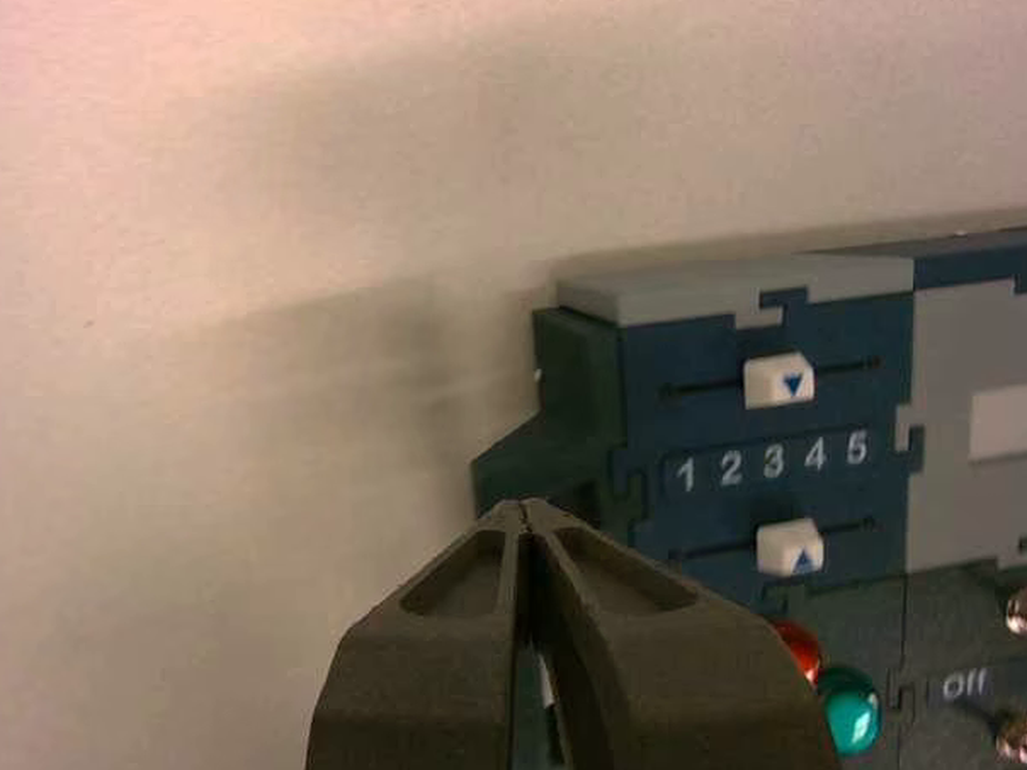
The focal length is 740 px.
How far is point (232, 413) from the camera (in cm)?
29.3
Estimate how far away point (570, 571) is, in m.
0.10
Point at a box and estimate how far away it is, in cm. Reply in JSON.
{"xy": [1007, 354], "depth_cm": 24.5}
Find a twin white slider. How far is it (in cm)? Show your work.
Pixel: (789, 546)
Edges: (755, 552), (823, 545)
Size in the image = √((823 − 755)² + (552 − 545)²) = 68 px
True size ≈ 2.0 cm
Distance from the camera = focal length × true size / size in the image = 740 × 2.0 / 68 = 21.8 cm
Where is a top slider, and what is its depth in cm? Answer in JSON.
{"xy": [777, 379], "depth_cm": 21.7}
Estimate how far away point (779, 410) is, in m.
0.23
